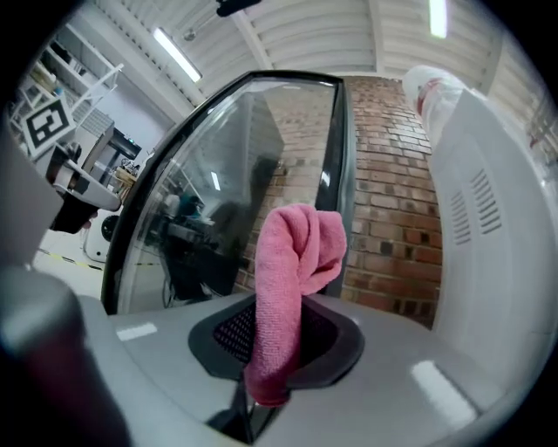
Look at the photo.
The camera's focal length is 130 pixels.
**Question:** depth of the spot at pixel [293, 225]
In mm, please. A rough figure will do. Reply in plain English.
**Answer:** Maybe 97 millimetres.

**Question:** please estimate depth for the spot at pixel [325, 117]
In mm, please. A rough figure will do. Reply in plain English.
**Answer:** 714 millimetres.

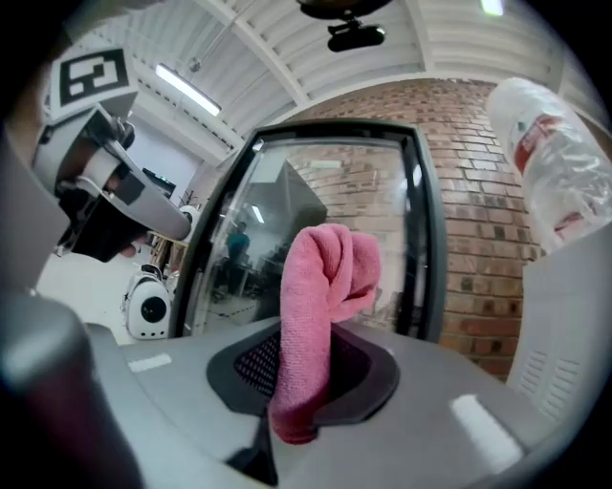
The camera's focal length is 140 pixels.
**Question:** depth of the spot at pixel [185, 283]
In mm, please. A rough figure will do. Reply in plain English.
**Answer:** Maybe 204 millimetres.

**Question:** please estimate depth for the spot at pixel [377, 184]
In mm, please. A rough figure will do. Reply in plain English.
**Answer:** 203 millimetres.

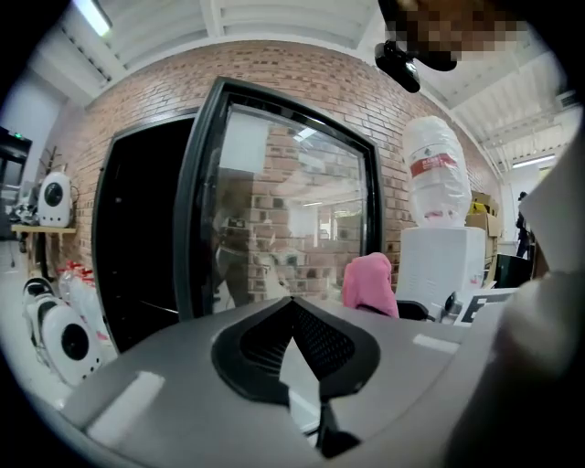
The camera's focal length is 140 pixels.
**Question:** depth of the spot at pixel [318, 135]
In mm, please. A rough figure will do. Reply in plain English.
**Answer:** Maybe 243 millimetres.

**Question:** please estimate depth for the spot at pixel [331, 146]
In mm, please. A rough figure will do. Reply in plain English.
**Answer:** 257 millimetres.

